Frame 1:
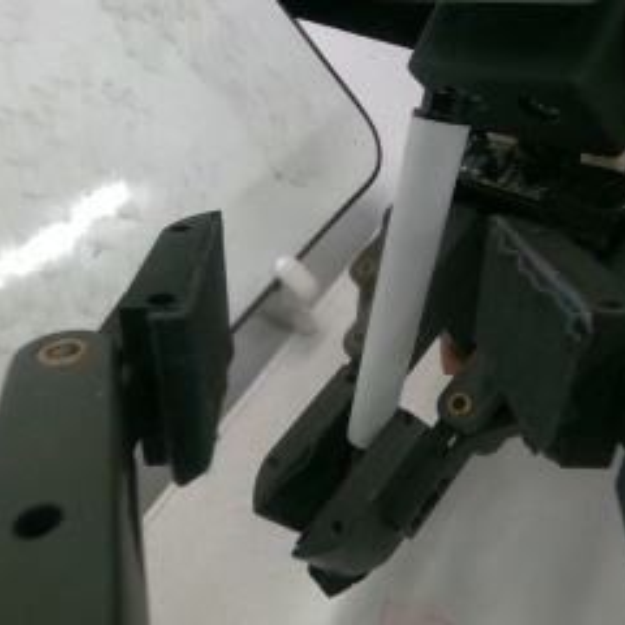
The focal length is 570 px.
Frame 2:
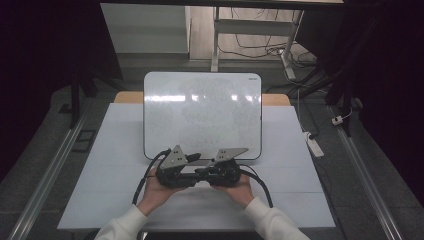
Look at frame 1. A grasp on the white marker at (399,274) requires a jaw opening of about 0.01 metres.
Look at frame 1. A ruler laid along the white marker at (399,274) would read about 0.08 metres.
